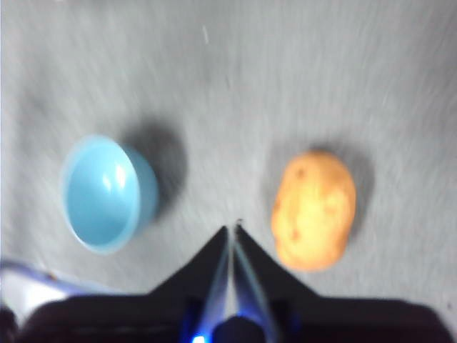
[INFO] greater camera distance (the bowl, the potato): The bowl.
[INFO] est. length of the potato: 95 mm.
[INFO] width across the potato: 61 mm.
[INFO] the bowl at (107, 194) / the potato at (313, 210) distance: 273 mm.
